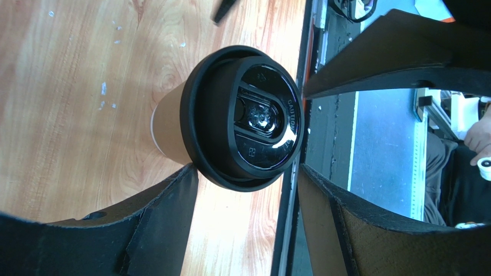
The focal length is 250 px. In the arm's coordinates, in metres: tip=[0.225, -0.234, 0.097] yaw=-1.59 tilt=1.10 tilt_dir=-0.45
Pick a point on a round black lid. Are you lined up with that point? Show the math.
Round black lid: pixel (243, 112)
Spot straight below the gripper: (247, 172)
Offset right in the picture: about -0.012 m
Offset up in the picture: about 0.033 m
Picture right, in the arm's axes = (cos(yaw), sin(yaw)) = (cos(-1.59), sin(-1.59)) = (-0.019, -1.000)
Picture up, in the arm's axes = (-sin(yaw), cos(yaw)) = (1.000, -0.019)
Move = offset right * picture right + offset up * picture up = -0.012 * (-0.019, -1.000) + 0.033 * (1.000, -0.019) = (0.033, 0.011) m
New position = tip + move = (0.225, -0.234) + (0.033, 0.011) = (0.258, -0.223) m
Distance to move = sqrt(0.033^2 + 0.011^2) = 0.035 m
Lined up (within 0.02 m)? 0.035 >= 0.02, so no
